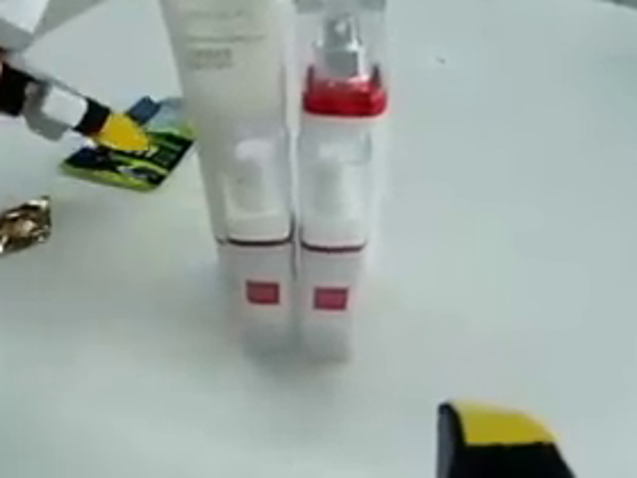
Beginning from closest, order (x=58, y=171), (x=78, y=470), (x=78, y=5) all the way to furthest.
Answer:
(x=78, y=470), (x=58, y=171), (x=78, y=5)

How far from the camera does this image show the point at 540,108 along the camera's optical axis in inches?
18.12

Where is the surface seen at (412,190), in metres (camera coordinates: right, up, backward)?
(0.072, 0.035, -0.354)

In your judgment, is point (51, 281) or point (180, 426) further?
point (51, 281)

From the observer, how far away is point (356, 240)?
0.191 meters

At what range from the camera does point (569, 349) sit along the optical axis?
24.6cm

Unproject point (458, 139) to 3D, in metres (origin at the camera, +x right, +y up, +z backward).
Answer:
(0.128, 0.084, -0.410)

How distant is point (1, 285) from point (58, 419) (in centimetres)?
12.5

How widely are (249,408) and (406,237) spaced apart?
15.4cm

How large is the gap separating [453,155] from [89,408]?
1.073 ft

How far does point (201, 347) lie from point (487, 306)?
16.7 cm

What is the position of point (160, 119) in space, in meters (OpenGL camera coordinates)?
(-0.154, 0.119, -0.444)

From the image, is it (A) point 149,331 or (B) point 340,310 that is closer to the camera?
(B) point 340,310

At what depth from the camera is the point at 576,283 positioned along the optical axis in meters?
0.282

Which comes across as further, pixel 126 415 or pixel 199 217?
pixel 199 217

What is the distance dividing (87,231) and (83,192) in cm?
5.6

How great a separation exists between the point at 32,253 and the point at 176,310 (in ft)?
0.421

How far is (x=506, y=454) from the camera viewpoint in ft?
0.300

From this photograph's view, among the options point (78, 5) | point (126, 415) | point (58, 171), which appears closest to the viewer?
point (126, 415)

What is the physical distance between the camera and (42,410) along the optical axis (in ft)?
0.685

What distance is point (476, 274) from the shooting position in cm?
29.1

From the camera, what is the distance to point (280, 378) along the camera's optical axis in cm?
23.6

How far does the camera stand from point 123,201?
345 mm
